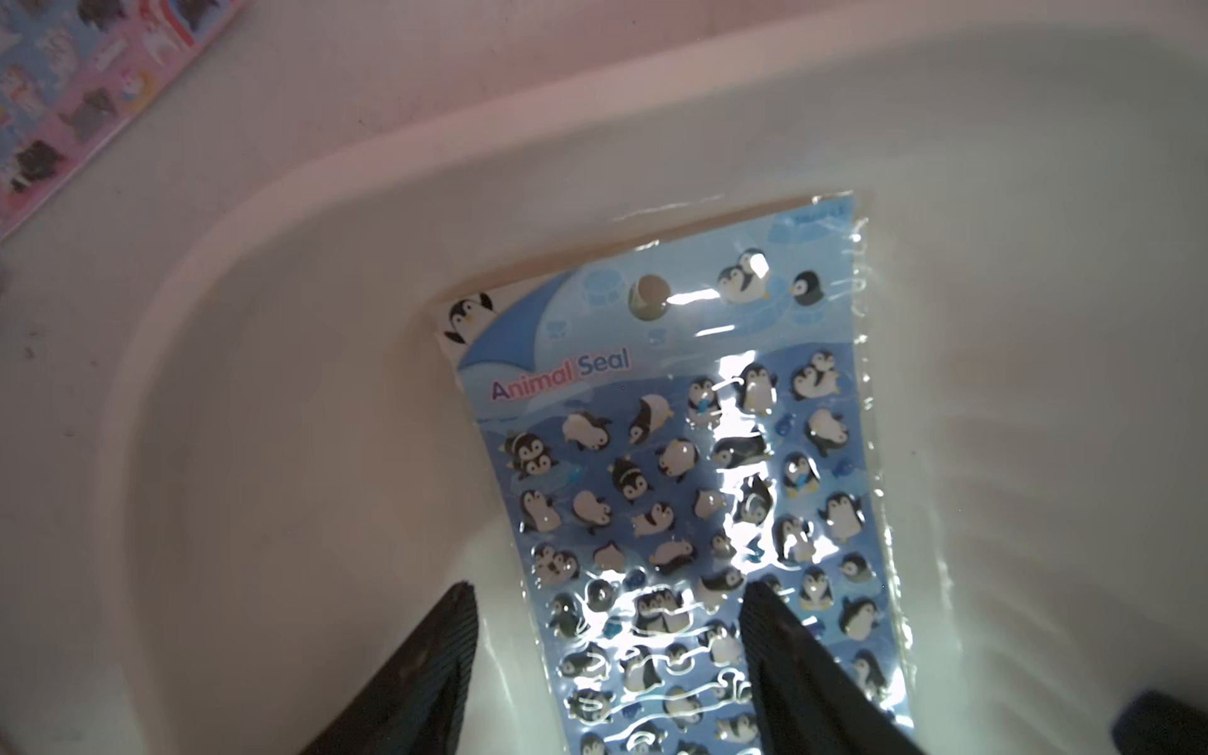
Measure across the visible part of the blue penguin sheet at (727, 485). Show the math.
Physical size ≈ 10.1 cm
Edge pixels: (511, 518), (865, 465)
Size in pixels = √((865 - 511)² + (518 - 465)²) = 358 px
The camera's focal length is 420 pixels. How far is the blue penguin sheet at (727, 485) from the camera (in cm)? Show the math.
Depth = focal length × physical size / size in pixels = 420 × 10.1 / 358 = 11.8 cm
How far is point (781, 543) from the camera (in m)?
0.123
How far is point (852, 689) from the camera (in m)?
0.065
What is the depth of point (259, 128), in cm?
11.1
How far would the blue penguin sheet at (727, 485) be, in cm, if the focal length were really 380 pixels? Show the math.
Depth = focal length × physical size / size in pixels = 380 × 10.1 / 358 = 10.7 cm
